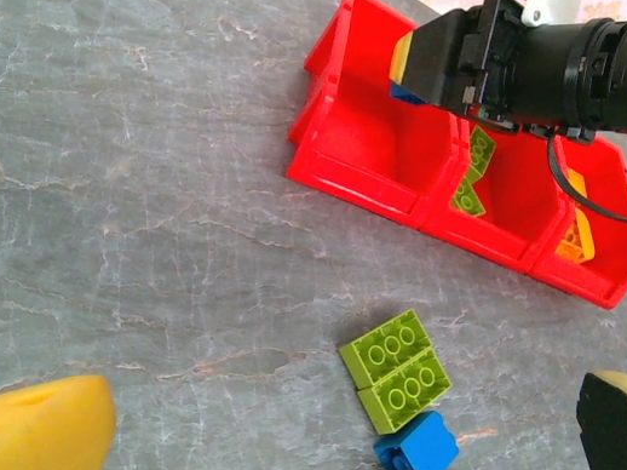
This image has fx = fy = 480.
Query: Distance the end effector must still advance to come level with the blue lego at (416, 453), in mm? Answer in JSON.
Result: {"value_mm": 137}
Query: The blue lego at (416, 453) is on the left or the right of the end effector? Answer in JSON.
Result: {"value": "right"}
